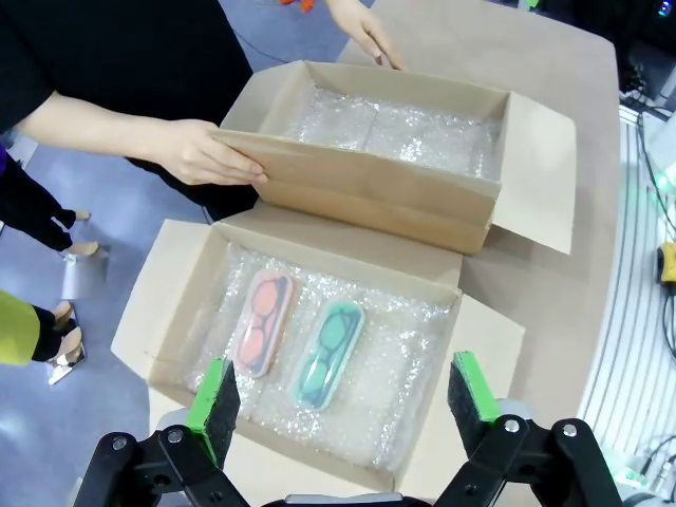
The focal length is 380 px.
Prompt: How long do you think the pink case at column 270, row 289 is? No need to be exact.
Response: approx. 15 centimeters

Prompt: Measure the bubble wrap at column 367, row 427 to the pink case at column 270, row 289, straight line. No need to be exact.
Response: approx. 23 centimeters

